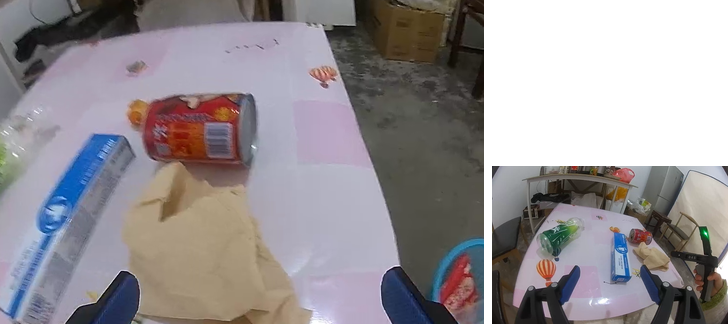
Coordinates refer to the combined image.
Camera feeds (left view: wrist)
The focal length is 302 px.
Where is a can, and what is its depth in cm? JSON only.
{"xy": [200, 129], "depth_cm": 22.8}
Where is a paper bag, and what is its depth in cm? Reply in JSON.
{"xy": [208, 244], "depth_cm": 18.3}
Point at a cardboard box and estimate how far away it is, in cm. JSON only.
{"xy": [408, 24], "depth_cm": 106.7}
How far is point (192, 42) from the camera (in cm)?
46.2
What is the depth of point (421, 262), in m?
0.66
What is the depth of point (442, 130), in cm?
92.5
